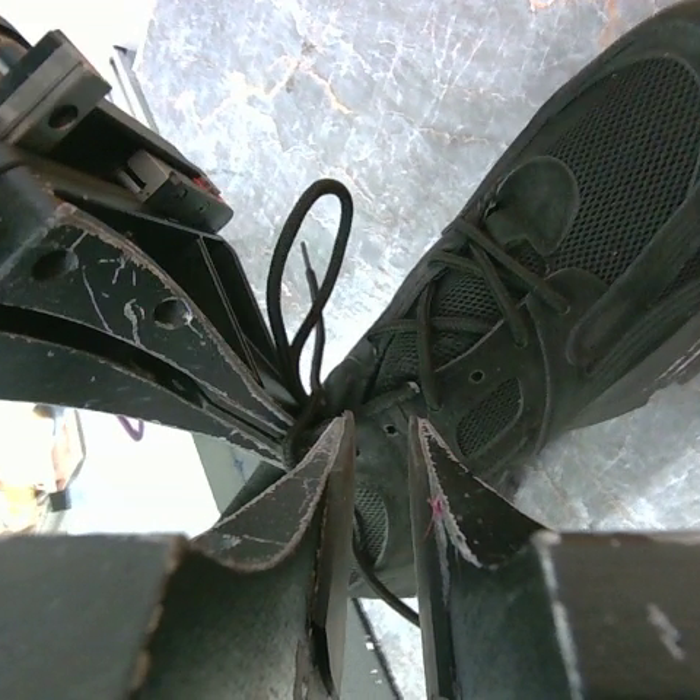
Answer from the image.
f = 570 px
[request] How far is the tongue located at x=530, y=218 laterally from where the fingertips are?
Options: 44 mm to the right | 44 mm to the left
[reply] 44 mm to the right
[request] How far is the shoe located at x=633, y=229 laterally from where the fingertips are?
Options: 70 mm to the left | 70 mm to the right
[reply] 70 mm to the right
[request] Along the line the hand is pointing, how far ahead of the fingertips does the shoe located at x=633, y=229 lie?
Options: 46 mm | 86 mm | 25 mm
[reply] 46 mm
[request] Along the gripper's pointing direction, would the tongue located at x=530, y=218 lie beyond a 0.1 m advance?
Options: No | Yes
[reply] No
